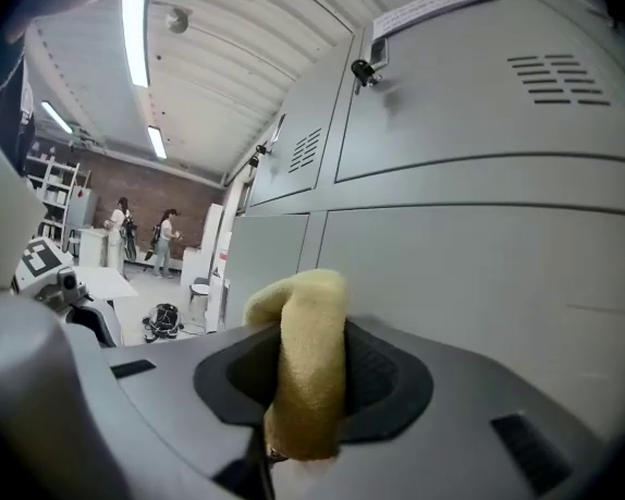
Operator: The cloth seen at (305, 370) vs the spot at (241, 187): is the first one nearer the camera? True or false?
Robot: True.
Operator: The spot at (424, 170) vs the spot at (197, 221): is the first one nearer the camera? True or false?
Robot: True.
Operator: The spot at (450, 255) vs the spot at (244, 179): is the first one nearer the camera? True or false?
Robot: True.
Operator: The spot at (167, 299) vs the spot at (394, 289): is the first one nearer the camera? True or false?
Robot: False.
